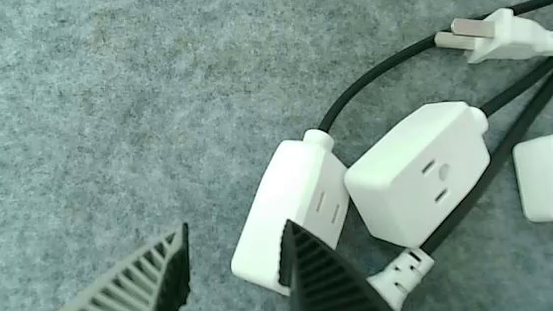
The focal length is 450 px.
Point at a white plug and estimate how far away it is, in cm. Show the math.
Position in the image: (408, 181)
Edge pixels: (366, 225), (480, 111)
Apparent size = sqrt((480 - 366)^2 + (225 - 111)^2) = 161 px
Real size ≈ 5.6 cm
Depth = focal length * real size / apparent size = 450 * 5.6 / 161 = 15.7 cm
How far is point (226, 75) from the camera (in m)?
0.18
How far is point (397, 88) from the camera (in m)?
0.18
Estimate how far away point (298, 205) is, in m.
0.14
